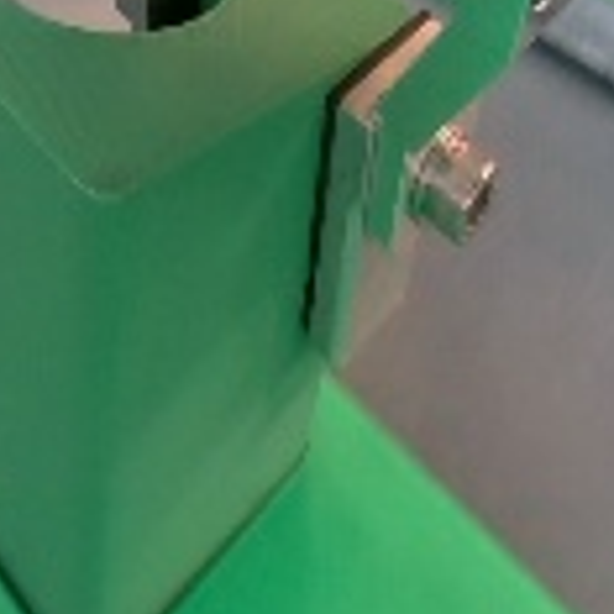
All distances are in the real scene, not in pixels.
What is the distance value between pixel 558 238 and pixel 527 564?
0.103m

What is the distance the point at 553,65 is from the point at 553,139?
0.120 ft

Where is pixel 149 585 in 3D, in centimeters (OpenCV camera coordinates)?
(-2.7, 3.6, 13.7)

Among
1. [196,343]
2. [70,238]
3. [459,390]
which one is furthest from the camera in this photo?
[459,390]

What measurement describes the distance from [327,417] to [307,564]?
0.091ft

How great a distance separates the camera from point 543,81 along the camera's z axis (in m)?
0.346

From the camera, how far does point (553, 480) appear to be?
24.4cm

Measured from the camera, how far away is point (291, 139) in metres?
0.113

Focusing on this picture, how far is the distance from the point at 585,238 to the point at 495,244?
0.033 m

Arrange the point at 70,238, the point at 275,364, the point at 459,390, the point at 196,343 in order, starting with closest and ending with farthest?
the point at 70,238 → the point at 196,343 → the point at 275,364 → the point at 459,390

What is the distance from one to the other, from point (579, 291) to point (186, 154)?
21.6cm

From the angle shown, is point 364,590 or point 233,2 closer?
point 233,2

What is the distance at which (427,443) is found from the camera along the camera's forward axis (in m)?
0.242

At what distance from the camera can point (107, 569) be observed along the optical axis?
0.124 metres

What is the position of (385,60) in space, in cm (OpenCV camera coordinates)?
(1.1, -2.6, 12.1)

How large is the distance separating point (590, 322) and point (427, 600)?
144 millimetres

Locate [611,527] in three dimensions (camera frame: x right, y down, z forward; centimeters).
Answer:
(8.5, 4.7, 23.9)

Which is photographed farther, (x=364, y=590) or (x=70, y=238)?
(x=364, y=590)

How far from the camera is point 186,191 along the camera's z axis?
100 millimetres

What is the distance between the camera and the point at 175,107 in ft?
0.337

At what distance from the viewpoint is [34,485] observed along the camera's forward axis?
12.4cm

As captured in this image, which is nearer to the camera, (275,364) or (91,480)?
(91,480)

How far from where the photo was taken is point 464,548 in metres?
0.167
